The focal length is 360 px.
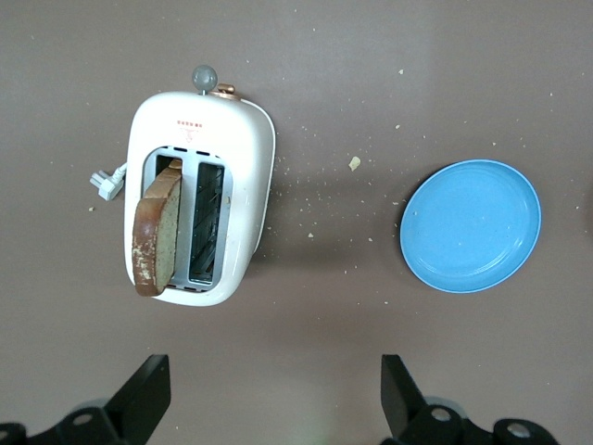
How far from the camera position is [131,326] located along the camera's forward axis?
0.587 meters

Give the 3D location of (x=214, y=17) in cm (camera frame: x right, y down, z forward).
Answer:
(-10.8, -26.5, 45.1)

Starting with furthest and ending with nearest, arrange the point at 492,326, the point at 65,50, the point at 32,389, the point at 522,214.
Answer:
the point at 32,389 → the point at 492,326 → the point at 522,214 → the point at 65,50

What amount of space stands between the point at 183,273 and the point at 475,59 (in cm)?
44.8

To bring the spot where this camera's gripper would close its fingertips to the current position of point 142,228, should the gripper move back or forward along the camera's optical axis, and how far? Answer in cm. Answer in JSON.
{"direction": "forward", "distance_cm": 12.5}

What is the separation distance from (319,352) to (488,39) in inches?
20.30

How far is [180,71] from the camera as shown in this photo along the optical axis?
1.543 ft

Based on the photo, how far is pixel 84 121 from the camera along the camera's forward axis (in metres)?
0.490

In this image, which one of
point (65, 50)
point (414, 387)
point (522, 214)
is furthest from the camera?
point (522, 214)

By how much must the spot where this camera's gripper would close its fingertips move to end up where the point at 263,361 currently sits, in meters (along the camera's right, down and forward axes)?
(-0.050, 0.165, 0.440)

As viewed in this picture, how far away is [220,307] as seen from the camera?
57.5 centimetres

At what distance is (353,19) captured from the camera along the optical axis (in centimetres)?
45.0

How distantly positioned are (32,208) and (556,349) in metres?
0.856

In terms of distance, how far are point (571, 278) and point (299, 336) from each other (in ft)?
1.423

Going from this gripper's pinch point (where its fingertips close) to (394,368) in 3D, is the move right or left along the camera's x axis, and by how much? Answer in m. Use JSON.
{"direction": "right", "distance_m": 0.046}

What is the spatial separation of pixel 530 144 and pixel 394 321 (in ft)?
1.068

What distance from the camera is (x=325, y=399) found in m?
0.625

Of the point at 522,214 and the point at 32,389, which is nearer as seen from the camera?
the point at 522,214

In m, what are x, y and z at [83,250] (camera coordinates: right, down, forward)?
(-0.331, 0.037, 0.547)

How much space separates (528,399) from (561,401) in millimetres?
57

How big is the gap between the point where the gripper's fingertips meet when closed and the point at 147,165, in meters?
0.258

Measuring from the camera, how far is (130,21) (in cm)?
45.4

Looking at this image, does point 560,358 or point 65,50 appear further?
point 560,358

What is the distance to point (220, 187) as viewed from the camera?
1.429 feet

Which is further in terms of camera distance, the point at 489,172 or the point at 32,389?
the point at 32,389

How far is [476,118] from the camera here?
0.483 metres

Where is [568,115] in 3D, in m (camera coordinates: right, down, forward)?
(0.363, -0.150, 0.480)
